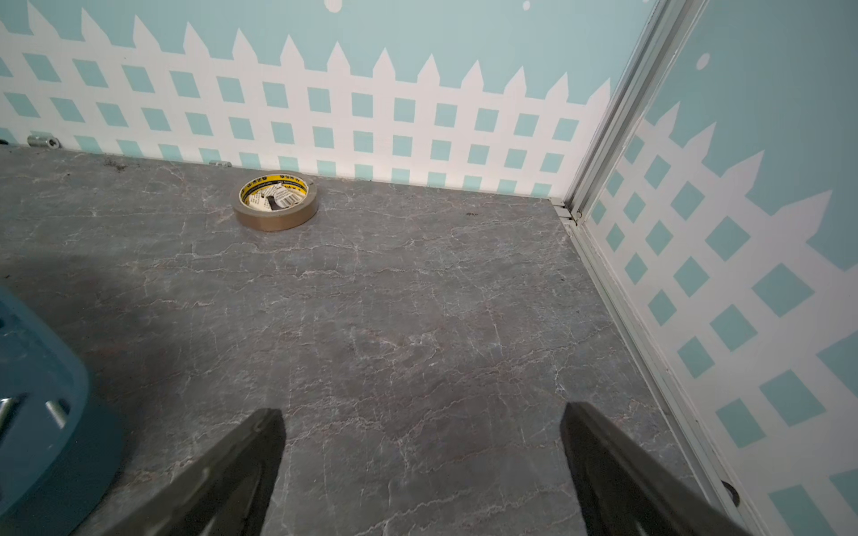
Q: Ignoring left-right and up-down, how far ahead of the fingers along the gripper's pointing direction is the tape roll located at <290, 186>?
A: 13.5 inches
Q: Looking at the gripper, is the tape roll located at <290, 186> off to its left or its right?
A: Left
